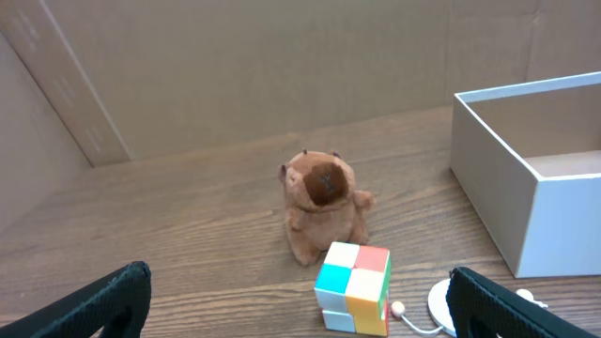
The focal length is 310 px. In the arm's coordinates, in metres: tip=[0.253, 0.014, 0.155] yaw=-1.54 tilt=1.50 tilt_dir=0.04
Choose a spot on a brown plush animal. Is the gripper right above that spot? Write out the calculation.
Brown plush animal: at (326, 206)
Where the gripper would land: below the image
Offset right in the image ≈ 0.005 m
Offset up in the image ≈ 0.158 m
Image right, in the arm's axes = (cos(yaw), sin(yaw)) = (cos(-1.54), sin(-1.54)) = (0.031, -1.000)
Image up, in the arm's axes = (-sin(yaw), cos(yaw)) = (1.000, 0.031)
Move = offset right · image right + offset up · image up = 0.005 · (0.031, -1.000) + 0.158 · (1.000, 0.031) = (0.158, 0.000) m
New position = tip + move = (0.253, 0.014) + (0.158, 0.000) = (0.411, 0.014) m
Length of the move = √(0.158² + 0.000²) = 0.158 m
Lined up (within 0.02 m)? 0.158 ≥ 0.02, so no
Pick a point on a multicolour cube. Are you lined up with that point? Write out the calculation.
Multicolour cube: at (353, 278)
Where the gripper would land: below the image
Offset right in the image ≈ 0.018 m
Offset up in the image ≈ 0.093 m
Image right, in the arm's axes = (cos(yaw), sin(yaw)) = (cos(-1.54), sin(-1.54)) = (0.031, -1.000)
Image up, in the arm's axes = (-sin(yaw), cos(yaw)) = (1.000, 0.031)
Move = offset right · image right + offset up · image up = 0.018 · (0.031, -1.000) + 0.093 · (1.000, 0.031) = (0.094, -0.015) m
New position = tip + move = (0.253, 0.014) + (0.094, -0.015) = (0.347, -0.001) m
Length of the move = √(0.094² + (-0.015)²) = 0.095 m
Lined up (within 0.02 m)? 0.095 ≥ 0.02, so no
